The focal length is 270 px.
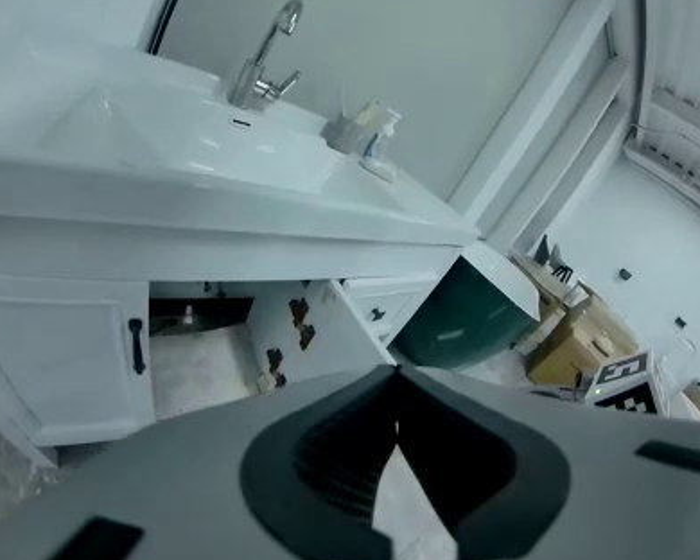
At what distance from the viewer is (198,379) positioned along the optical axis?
0.653 meters

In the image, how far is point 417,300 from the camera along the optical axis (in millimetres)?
708

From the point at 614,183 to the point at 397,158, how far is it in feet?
13.352

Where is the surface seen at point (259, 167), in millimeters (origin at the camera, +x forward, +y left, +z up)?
(592, 218, 255)

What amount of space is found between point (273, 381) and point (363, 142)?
705 millimetres

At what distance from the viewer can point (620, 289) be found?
114.55 inches

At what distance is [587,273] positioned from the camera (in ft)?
10.498

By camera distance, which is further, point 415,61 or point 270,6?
point 415,61

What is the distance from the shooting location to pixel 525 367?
6.146 ft

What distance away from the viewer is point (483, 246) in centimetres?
181.9

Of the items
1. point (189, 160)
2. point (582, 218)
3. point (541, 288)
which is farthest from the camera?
point (582, 218)

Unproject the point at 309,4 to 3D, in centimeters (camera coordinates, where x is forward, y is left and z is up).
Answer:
(53.6, 14.7, 76.2)

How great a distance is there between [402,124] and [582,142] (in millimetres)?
1872

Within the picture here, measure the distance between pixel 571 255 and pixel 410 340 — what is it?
375.8 cm

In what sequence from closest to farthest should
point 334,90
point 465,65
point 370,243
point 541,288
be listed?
point 370,243 → point 334,90 → point 465,65 → point 541,288

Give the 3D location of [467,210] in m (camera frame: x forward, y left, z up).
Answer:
(1.490, -0.705, 0.408)

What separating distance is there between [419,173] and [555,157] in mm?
1557

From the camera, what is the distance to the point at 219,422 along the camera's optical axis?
7.4 centimetres

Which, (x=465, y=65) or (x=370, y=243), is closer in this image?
(x=370, y=243)

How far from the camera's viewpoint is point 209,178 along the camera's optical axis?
0.758 ft

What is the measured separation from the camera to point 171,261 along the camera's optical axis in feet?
0.934

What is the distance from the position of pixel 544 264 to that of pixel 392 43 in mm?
2521

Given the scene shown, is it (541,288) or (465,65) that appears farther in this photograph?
(541,288)
